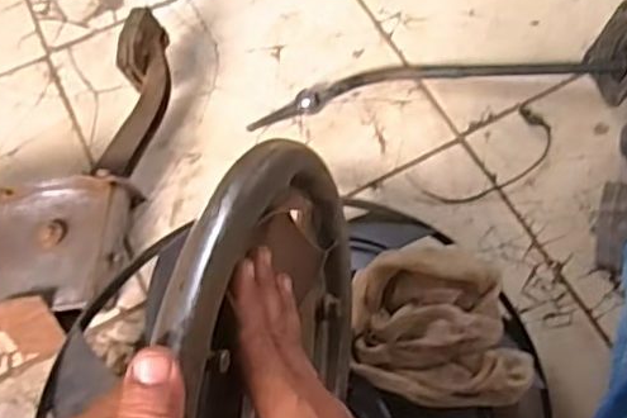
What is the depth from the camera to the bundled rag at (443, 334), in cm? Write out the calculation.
Edges: (351, 363), (534, 363)
Actual span parallel to the image plane ≈ 17.2 cm
Span in pixels = 534 − 351 = 183 px
Focal length ≈ 710 px
Depth = focal length × actual span ÷ span in pixels = 710 × 17.2 ÷ 183 = 66.7 cm
